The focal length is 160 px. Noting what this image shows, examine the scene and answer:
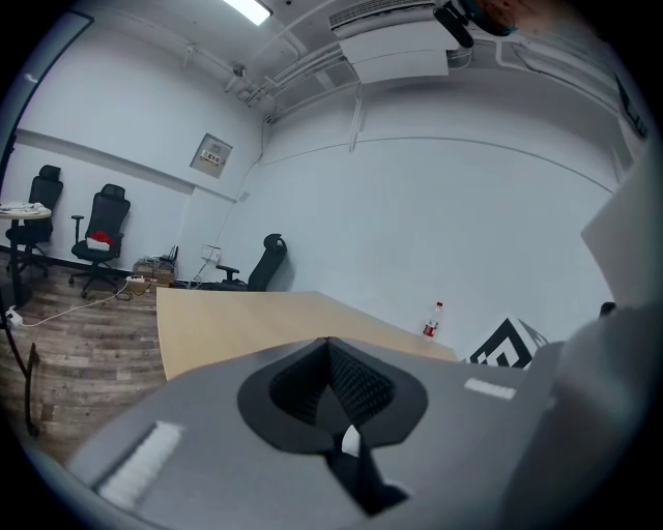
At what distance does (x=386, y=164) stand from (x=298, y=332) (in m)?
1.367

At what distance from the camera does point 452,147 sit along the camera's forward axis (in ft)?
2.823

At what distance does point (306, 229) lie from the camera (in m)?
1.455

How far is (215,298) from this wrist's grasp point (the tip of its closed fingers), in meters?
0.637

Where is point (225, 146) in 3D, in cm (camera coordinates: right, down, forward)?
(-166.0, -186.6, 187.1)

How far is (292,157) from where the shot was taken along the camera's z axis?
1.809 metres

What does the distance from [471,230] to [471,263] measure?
21.2 cm

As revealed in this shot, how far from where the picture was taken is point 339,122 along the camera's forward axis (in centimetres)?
150.7

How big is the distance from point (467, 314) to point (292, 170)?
7.206 feet

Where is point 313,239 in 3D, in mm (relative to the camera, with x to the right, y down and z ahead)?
(-144, -211, 1390)

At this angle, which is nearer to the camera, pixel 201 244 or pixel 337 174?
pixel 337 174

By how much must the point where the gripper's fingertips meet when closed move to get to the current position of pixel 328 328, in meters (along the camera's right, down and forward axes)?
(-0.010, 0.226, 0.524)

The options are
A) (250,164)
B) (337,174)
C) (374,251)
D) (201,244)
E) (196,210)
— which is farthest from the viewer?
(250,164)

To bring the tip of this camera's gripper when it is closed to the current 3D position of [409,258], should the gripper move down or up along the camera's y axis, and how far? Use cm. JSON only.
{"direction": "up", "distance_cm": 8.4}

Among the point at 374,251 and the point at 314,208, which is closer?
the point at 374,251

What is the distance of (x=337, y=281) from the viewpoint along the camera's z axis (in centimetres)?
120.4

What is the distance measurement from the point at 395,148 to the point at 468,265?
109.8 cm

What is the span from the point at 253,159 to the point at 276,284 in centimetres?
233.6

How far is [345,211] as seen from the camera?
4.146 feet

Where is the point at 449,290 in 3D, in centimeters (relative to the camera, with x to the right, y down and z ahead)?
(72.3, 16.6, 80.3)

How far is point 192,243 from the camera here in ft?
6.483

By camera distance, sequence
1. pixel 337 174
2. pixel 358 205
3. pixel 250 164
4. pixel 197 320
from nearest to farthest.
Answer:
pixel 197 320 < pixel 358 205 < pixel 337 174 < pixel 250 164

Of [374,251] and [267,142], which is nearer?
[374,251]

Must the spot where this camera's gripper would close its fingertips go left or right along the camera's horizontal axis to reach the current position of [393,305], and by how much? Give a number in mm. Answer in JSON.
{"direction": "right", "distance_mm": 410}

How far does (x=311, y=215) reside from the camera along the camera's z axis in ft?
4.755

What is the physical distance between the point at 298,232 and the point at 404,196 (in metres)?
0.988

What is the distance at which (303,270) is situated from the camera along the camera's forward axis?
1.397 m
